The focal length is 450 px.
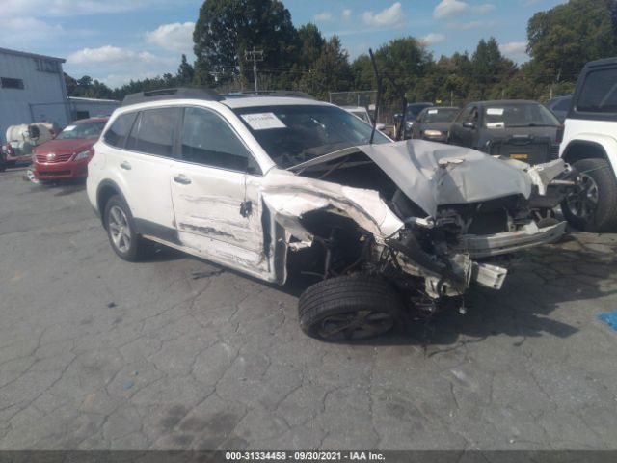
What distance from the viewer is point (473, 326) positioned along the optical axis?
366cm

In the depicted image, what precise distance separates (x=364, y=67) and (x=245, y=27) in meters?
16.3

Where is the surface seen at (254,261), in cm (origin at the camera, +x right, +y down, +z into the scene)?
(-45, 26, 382)

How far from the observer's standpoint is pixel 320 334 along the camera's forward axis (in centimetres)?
347

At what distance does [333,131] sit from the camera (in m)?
4.58

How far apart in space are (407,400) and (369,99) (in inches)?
721

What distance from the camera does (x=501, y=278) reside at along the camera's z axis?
2988 millimetres

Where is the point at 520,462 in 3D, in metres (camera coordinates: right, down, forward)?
(1.08, 1.18, 2.32)

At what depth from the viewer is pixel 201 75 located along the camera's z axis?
185ft

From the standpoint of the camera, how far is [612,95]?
5.28 meters

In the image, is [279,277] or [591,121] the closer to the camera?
[279,277]

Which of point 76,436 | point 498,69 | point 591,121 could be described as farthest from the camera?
point 498,69

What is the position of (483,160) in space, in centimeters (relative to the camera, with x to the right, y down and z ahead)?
(144, -58, 374)

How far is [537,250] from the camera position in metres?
5.29

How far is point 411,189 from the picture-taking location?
3160 millimetres

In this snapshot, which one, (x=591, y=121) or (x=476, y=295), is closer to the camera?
(x=476, y=295)

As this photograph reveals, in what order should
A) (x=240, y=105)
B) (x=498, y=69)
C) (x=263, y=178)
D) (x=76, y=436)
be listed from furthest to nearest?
1. (x=498, y=69)
2. (x=240, y=105)
3. (x=263, y=178)
4. (x=76, y=436)

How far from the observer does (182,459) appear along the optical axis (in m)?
2.47

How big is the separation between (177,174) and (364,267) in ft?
6.94

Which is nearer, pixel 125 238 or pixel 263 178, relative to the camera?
pixel 263 178

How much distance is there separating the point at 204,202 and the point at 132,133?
1.79m

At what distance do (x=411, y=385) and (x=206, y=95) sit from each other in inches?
130

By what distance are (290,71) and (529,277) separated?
54.5 metres
